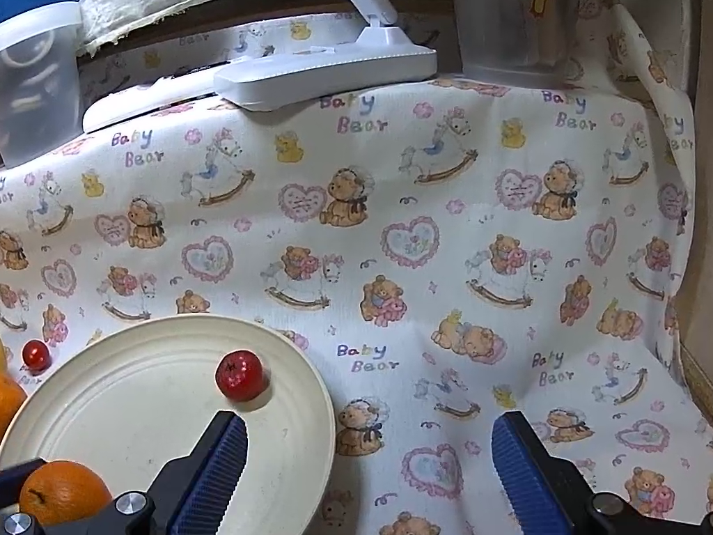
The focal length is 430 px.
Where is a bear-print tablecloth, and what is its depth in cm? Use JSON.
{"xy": [440, 267], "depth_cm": 26.9}
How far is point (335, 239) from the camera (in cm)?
26.5
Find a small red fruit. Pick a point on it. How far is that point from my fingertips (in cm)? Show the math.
Where the fingertips would meet: at (374, 422), depth ≈ 12.9 cm
Small red fruit: at (240, 373), depth ≈ 22.2 cm
Forward = object depth - fingertip depth = 22.2 - 12.9 = 9.3 cm
Right of the fingertips ≈ -7.2 cm
Down from the fingertips ≈ 0.1 cm
Distance = √(forward² + right² + down²) = √(9.3² + (-7.2)² + 0.1²) = 11.8 cm
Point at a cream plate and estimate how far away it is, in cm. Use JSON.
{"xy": [127, 413], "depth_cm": 21.8}
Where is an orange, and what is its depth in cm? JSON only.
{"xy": [65, 494], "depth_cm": 13.5}
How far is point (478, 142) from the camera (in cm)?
23.5
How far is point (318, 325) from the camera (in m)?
0.282
